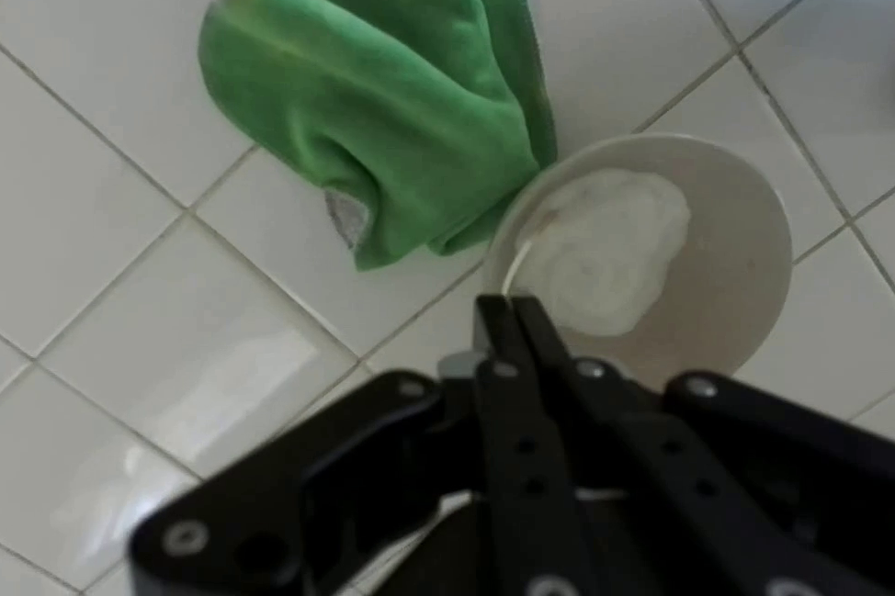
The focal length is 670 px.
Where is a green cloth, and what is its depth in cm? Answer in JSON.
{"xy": [369, 48], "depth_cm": 24.9}
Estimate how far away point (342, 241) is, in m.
0.315
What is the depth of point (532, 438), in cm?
9.9
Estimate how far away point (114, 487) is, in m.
0.365
